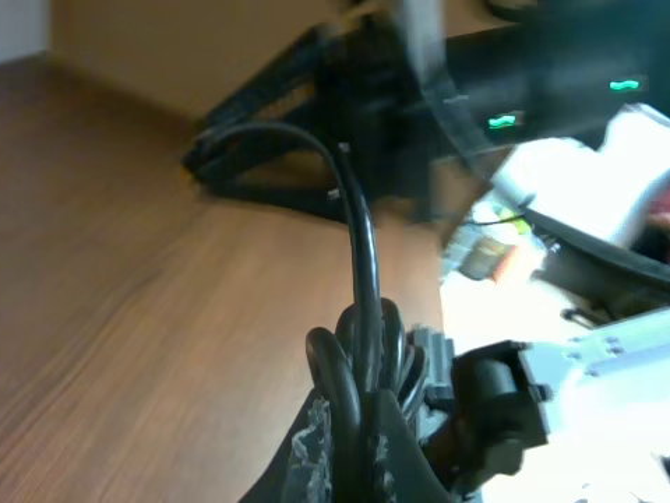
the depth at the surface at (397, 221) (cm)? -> Approx. 85.6 centimetres
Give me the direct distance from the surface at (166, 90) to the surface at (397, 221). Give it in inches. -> Approx. 19.7 inches
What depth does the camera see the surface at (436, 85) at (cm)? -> Approx. 18.9 centimetres
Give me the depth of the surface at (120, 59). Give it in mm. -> Approx. 855 millimetres
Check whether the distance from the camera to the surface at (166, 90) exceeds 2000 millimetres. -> No
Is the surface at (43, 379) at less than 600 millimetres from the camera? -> Yes
